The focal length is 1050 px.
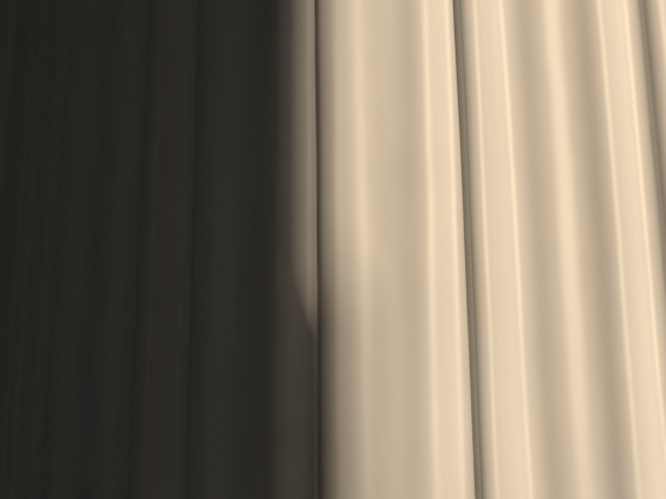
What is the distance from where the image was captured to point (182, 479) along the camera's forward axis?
13.1 feet

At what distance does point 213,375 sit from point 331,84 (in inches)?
47.8

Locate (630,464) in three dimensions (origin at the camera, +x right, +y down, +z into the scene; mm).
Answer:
(944, 684, 3298)

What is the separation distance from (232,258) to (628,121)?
1.55 meters

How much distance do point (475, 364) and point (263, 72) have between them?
1531 millimetres

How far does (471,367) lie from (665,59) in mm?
1237

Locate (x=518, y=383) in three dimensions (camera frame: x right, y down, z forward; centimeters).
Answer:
(64, 46, 359)

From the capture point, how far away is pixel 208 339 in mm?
4016

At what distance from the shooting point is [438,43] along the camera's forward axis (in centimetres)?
411

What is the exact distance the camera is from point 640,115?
3761mm

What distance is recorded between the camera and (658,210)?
361cm

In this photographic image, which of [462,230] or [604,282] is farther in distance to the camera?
[462,230]

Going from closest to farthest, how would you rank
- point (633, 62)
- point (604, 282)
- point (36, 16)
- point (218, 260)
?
point (604, 282)
point (633, 62)
point (218, 260)
point (36, 16)

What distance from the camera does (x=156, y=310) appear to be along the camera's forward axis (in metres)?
4.16

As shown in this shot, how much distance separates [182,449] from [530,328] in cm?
143

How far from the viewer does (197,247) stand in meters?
4.16

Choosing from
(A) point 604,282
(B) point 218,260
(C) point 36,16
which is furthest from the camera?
(C) point 36,16

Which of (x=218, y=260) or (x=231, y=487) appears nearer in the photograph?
(x=231, y=487)

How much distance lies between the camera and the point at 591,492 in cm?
335

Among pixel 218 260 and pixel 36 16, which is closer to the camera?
pixel 218 260

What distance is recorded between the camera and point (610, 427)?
3386 mm

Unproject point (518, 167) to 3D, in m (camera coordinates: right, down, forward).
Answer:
(0.67, -0.29, 3.86)

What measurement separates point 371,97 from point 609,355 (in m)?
1.38
